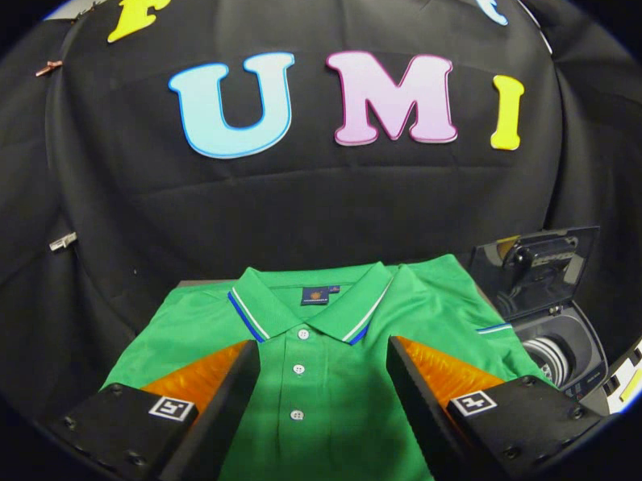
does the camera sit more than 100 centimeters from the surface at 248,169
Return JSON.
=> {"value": false}
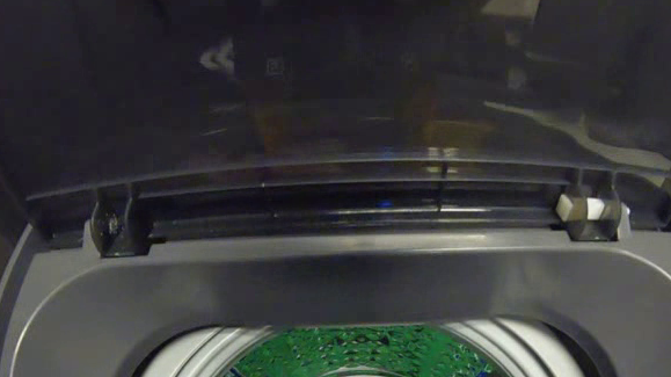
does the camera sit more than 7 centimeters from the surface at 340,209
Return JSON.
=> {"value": true}
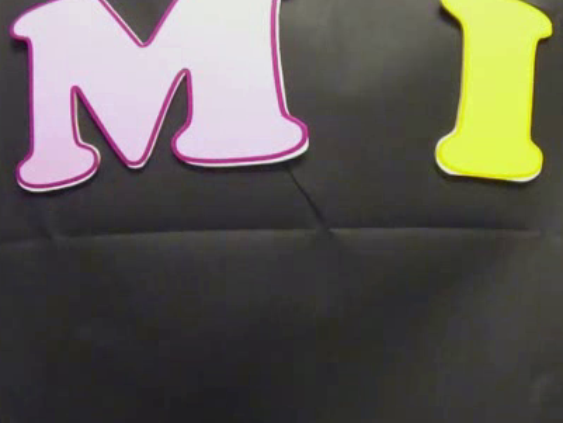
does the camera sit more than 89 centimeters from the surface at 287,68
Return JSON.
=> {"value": false}
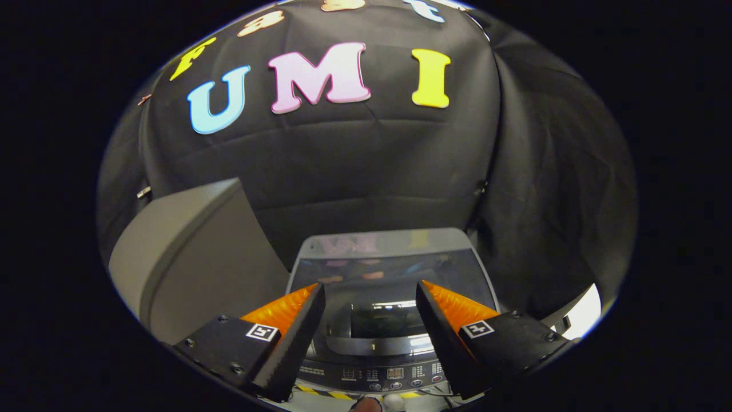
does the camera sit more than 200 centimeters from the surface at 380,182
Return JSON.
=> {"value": false}
